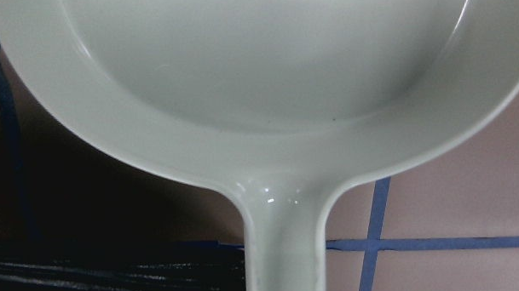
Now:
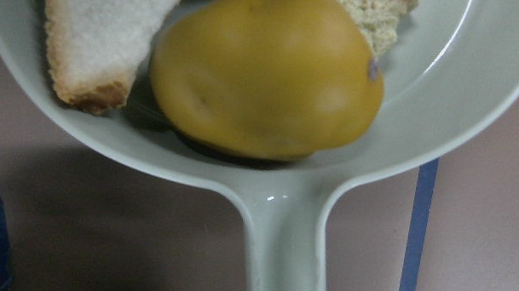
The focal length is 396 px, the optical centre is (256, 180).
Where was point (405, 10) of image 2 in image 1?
out of view
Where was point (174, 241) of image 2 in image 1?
hidden
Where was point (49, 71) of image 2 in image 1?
out of view
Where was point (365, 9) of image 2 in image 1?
out of view
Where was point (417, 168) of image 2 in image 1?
[394, 48]
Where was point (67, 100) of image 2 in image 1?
out of view
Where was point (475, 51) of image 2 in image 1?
out of view
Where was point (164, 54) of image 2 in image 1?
out of view
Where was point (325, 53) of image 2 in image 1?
out of view
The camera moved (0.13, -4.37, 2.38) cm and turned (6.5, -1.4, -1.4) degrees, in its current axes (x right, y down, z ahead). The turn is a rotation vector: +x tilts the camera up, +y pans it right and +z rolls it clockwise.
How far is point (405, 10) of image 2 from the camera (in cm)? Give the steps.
Match in image 1: out of view, so can't triangulate
Estimated depth ≈ 15.6 cm
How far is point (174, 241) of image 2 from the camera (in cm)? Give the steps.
Match in image 1: hidden, so can't triangulate
Estimated depth ≈ 22.7 cm
